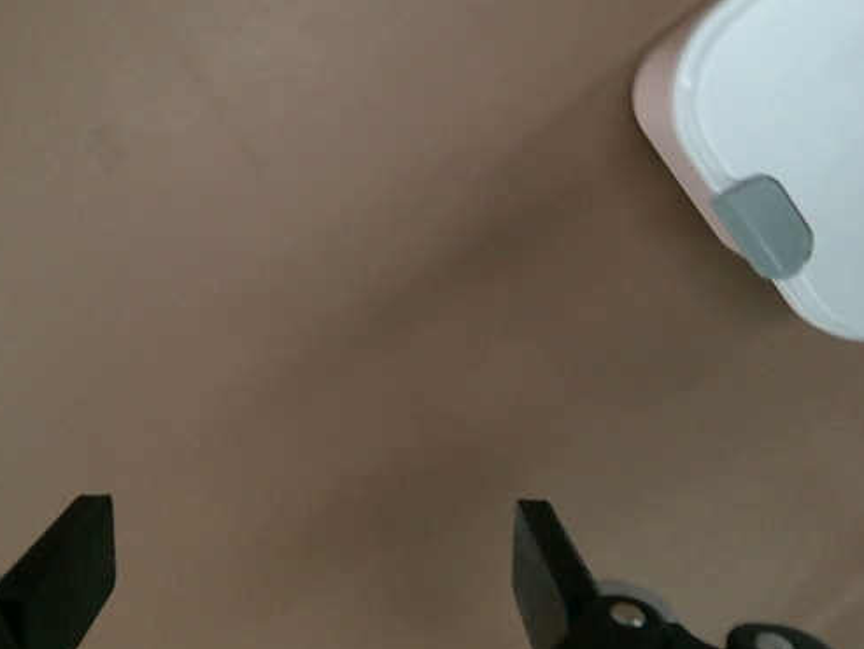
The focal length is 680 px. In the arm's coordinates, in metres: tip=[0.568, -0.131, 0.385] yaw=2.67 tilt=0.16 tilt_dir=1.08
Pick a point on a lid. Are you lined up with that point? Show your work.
Lid: at (796, 74)
Where the gripper would land: (346, 222)
Error right in the image ~ 0.247 m
Error up in the image ~ 0.103 m
Image right, in the arm's axes = (cos(yaw), sin(yaw)) = (cos(2.67), sin(2.67)) = (-0.891, 0.454)
Image up, in the arm's axes = (-sin(yaw), cos(yaw)) = (-0.454, -0.891)
Move = error right * image right + error up * image up = 0.247 * (-0.891, 0.454) + 0.103 * (-0.454, -0.891) = (-0.267, 0.020) m
Target = tip + move = (0.568, -0.131) + (-0.267, 0.020) = (0.301, -0.111) m
Distance to move = sqrt((-0.267)**2 + 0.020**2) = 0.268 m
Lined up (within 0.02 m)? 0.268 >= 0.02, so no
